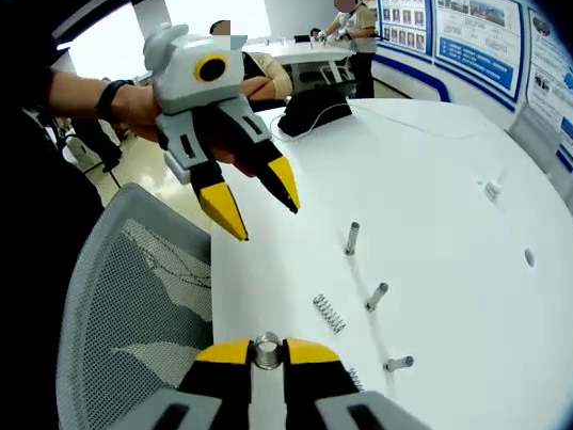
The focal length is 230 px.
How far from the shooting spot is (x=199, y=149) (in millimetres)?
164

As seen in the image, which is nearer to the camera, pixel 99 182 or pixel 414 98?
pixel 99 182

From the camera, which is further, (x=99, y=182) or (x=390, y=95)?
(x=390, y=95)

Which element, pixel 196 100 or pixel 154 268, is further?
pixel 154 268

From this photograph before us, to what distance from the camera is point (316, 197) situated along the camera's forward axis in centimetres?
38.6

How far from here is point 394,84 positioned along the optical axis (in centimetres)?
268.2

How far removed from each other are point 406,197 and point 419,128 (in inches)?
13.10

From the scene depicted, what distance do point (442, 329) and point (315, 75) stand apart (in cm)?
248.0

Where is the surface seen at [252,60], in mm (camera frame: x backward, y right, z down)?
(-977, -160, -827)

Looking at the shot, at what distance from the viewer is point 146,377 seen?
175 mm

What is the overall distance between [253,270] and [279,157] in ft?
0.573

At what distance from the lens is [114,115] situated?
0.186m

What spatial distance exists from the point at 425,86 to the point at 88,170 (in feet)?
16.568

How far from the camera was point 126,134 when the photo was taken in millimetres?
2874

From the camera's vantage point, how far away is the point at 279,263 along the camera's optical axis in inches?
12.11

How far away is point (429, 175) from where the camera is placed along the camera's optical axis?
40.3 cm

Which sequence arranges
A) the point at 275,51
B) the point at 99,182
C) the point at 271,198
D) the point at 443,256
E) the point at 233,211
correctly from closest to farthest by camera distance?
the point at 233,211, the point at 443,256, the point at 271,198, the point at 275,51, the point at 99,182

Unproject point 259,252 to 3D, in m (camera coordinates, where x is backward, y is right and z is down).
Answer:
(-0.323, -0.039, 0.054)

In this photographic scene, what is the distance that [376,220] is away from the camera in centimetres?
34.1

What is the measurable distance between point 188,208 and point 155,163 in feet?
3.422

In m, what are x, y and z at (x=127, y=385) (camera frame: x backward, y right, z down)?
(-0.147, -0.176, 0.188)

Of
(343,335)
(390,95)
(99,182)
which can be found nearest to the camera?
(343,335)

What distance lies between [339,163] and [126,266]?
0.415m
